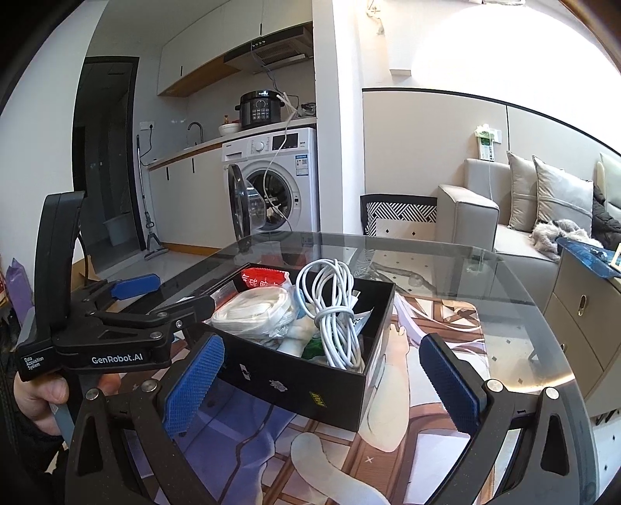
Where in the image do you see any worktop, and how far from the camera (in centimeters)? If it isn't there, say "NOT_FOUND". <505, 272>, 39.3 cm
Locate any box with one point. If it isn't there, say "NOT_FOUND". <303, 385>
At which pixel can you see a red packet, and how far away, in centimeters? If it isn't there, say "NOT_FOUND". <268, 278>, 23.1 cm
